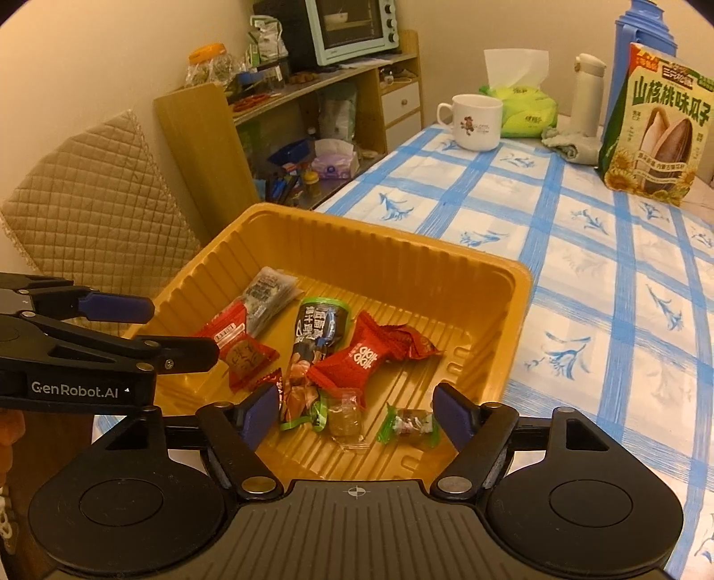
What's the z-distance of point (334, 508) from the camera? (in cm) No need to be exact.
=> 5
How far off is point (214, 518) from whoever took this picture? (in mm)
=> 45
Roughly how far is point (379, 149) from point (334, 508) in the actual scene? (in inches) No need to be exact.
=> 49
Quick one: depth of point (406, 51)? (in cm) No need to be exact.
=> 102
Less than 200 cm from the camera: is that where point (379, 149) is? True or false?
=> true
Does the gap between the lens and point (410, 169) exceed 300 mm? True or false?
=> true
